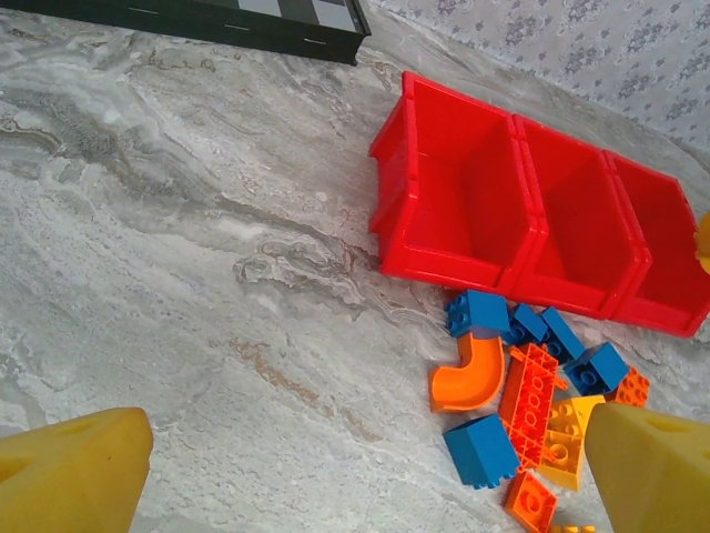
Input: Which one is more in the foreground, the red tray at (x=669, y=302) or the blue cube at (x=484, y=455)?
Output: the blue cube
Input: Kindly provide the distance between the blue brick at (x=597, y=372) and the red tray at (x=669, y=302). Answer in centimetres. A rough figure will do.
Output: roughly 17 centimetres
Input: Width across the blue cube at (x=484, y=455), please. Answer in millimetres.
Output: roughly 42 millimetres
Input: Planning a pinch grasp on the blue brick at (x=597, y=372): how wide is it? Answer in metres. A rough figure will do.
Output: roughly 0.05 metres
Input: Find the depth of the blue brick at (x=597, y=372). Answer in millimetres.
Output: roughly 379 millimetres
